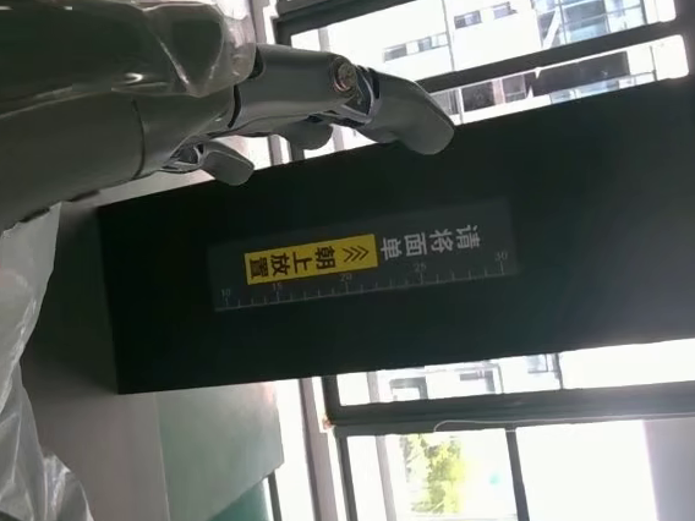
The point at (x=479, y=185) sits 0.287 metres from the camera.
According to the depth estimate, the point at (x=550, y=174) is 0.278 metres from the camera.
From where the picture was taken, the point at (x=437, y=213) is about 0.293 metres away.
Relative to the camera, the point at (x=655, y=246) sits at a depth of 0.266 metres.
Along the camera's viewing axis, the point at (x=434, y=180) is 0.293 metres out.
